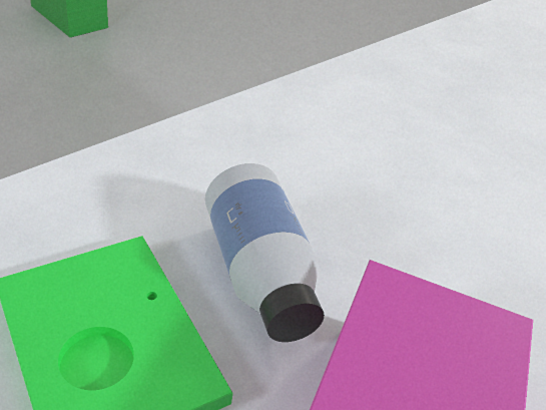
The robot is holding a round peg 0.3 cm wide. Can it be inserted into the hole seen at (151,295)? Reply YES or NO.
YES
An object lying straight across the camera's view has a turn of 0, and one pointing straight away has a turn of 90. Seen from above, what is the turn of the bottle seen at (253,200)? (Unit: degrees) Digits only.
72
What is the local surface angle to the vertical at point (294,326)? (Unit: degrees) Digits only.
0
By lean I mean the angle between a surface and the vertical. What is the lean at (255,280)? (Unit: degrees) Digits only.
30
